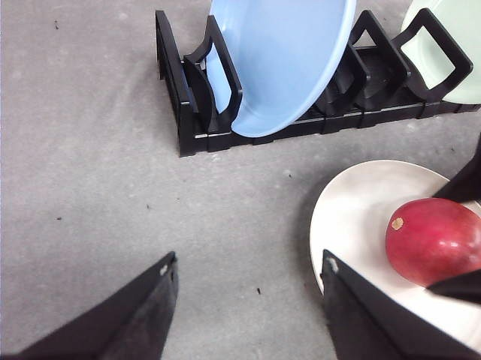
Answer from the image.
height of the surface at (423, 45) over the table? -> It's 4.6 cm up.
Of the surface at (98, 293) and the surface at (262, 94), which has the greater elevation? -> It's the surface at (262, 94).
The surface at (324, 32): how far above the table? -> It's 14.0 cm up.
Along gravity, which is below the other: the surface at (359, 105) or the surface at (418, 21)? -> It's the surface at (359, 105).
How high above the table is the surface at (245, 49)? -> Its height is 5.1 cm.
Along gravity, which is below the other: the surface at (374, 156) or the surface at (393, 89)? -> It's the surface at (374, 156).
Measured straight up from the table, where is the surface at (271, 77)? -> Its height is 6.4 cm.
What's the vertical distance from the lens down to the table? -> It's 30.0 cm up.
